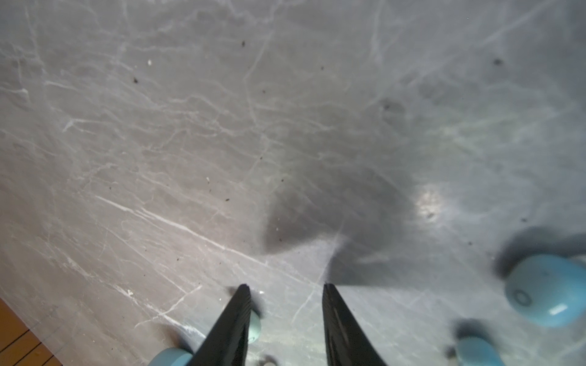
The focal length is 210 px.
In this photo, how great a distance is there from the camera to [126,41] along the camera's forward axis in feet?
0.286

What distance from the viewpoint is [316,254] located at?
3.86 inches

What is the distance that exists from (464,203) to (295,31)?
78 mm

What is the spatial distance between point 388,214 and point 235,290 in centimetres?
10.2

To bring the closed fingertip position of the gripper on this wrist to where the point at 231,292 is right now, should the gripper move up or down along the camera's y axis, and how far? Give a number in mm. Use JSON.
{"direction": "down", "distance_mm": 18}

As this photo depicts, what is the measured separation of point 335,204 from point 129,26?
0.356ft

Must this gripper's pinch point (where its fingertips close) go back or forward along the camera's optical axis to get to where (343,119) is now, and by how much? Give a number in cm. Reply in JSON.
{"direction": "back", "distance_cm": 2.3}

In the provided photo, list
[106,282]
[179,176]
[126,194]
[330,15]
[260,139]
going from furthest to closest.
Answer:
[106,282]
[126,194]
[179,176]
[260,139]
[330,15]

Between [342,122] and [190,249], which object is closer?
[342,122]

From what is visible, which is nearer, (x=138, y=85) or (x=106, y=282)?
(x=138, y=85)

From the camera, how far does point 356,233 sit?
0.087 m

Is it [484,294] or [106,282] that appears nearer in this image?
[484,294]

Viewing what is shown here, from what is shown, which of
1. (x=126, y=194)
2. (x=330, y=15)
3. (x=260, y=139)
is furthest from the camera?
(x=126, y=194)

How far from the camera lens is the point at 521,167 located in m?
0.062

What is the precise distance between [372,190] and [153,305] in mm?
198

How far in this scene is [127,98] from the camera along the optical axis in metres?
0.099

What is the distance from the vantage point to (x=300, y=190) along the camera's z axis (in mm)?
87

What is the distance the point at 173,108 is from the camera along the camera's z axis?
0.302 feet

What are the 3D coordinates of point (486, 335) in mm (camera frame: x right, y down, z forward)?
(84, 62, 86)

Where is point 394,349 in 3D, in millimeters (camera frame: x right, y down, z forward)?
(56, 83, 105)

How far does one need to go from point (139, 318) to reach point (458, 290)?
0.247m

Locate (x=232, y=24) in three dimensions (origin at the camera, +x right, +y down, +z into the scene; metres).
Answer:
(-0.019, -0.050, 0.071)

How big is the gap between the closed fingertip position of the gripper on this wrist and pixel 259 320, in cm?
5.5

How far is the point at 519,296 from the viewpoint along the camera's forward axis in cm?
6.6

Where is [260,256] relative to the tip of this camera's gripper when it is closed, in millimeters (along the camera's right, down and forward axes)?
(-13, -11, 16)

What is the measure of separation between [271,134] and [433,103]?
0.054 meters

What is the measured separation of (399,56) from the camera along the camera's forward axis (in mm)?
61
